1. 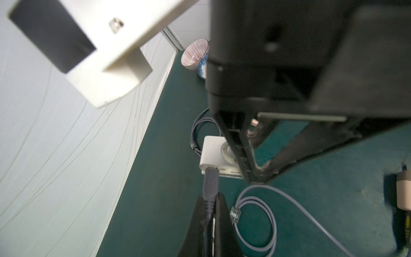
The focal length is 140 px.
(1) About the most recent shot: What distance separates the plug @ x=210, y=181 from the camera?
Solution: about 8.9 cm
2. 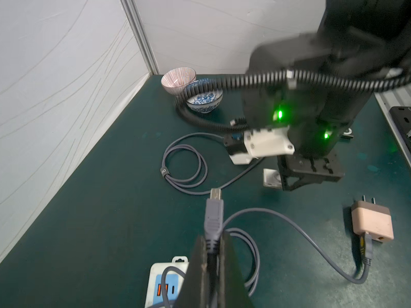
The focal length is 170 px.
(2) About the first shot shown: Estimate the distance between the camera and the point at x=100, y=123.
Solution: about 45.9 cm
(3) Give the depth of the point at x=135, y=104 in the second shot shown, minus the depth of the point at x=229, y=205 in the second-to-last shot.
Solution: 29.6 cm
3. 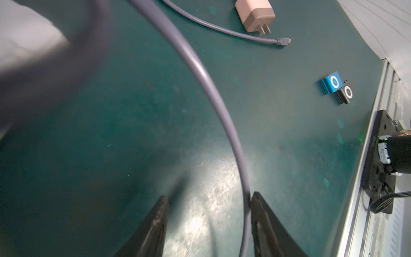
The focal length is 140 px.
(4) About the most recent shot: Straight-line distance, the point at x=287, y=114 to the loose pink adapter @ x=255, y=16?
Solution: about 13.6 cm
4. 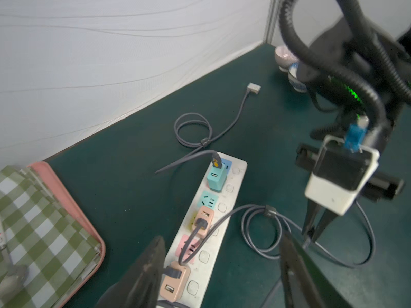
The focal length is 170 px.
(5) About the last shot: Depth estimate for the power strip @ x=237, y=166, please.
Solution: about 38.0 cm
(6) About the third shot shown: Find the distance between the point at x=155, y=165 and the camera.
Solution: about 13.1 cm
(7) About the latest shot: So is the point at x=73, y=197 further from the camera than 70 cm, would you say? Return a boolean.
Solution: false
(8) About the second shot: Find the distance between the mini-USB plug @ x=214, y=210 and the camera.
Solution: about 9.4 cm
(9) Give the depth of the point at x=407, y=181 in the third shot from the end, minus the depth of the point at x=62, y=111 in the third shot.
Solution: 19.4 cm
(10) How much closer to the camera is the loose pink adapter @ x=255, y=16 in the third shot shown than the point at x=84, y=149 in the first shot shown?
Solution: 23.0 cm
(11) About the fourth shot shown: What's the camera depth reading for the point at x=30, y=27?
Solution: about 32.9 cm
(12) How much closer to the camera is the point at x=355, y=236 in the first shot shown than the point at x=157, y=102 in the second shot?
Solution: 38.0 cm
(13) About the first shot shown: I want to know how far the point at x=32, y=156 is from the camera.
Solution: about 34.3 cm
